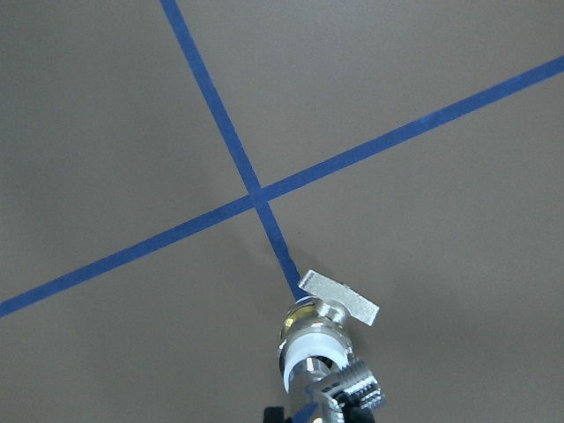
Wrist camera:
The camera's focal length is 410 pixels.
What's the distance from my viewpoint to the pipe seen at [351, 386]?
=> 16.4 cm
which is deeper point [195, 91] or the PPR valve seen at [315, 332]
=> point [195, 91]
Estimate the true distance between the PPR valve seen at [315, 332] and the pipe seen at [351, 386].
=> 6.3 cm
